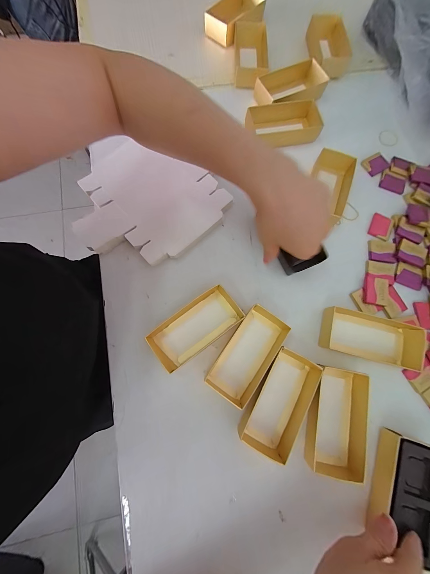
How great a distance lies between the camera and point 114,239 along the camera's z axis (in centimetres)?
30.2

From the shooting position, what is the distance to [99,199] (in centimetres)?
31.4

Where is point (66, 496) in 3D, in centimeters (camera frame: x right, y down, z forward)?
(-53.9, 76.2, 79.5)

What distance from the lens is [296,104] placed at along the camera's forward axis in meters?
0.361

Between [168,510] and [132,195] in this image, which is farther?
[132,195]

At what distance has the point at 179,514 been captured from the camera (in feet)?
0.829

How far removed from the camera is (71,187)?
1.074ft

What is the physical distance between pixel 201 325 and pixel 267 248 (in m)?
0.135

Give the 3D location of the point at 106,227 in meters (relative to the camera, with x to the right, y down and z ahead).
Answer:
(-0.151, -0.082, 0.302)

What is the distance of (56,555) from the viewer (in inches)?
31.91

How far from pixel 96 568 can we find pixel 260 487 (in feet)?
3.059

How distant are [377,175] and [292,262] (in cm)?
22.8

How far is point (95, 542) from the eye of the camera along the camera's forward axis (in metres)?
0.778

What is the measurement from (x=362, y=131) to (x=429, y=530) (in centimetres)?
56.0

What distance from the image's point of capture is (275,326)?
30.2 cm

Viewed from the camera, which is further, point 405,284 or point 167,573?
point 405,284

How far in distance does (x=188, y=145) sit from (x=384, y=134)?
391 millimetres

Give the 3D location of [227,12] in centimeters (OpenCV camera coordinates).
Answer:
(2.4, -54.3, 43.2)

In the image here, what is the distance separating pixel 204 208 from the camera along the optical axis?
31.9 cm

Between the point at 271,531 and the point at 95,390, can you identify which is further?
the point at 95,390

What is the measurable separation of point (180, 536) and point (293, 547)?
0.126 m
